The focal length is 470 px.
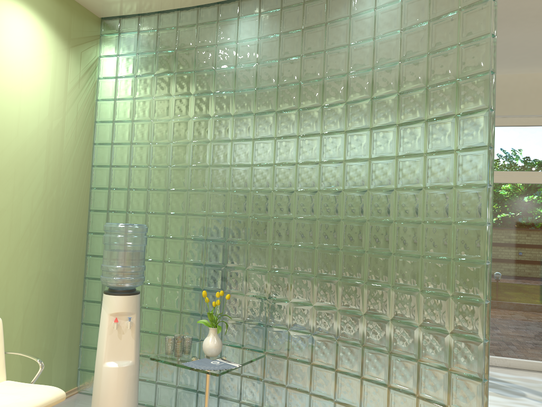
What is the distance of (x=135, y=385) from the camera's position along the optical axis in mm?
3283

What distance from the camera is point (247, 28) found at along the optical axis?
3.73m

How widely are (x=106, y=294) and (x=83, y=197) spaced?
1.22 metres

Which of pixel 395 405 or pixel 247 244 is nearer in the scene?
pixel 395 405

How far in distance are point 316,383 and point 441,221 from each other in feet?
4.65

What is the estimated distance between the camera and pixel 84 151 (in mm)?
4120

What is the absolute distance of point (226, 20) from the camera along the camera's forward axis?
12.5 feet

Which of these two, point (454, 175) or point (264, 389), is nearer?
point (454, 175)

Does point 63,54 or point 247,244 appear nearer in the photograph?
point 247,244

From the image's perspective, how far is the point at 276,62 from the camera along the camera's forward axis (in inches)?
141

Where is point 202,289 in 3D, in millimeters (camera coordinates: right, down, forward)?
(-548, 688, 3755)

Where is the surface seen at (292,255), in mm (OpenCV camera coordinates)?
(154, 372, 3380)

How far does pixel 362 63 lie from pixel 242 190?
1287 mm

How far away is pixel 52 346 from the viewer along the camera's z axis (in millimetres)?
3820

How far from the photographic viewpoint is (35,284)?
3.62 metres

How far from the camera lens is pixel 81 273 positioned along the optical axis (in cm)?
414

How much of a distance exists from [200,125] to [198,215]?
2.45 feet

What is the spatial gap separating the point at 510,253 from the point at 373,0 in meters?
3.89

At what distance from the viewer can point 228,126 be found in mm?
3755

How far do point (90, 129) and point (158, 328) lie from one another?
1.85m

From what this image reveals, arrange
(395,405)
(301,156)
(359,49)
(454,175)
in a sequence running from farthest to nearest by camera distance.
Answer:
1. (301,156)
2. (359,49)
3. (395,405)
4. (454,175)

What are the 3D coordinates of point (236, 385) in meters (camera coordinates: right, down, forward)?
(-0.26, 1.38, 3.56)

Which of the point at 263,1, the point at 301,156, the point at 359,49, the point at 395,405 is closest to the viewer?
the point at 395,405
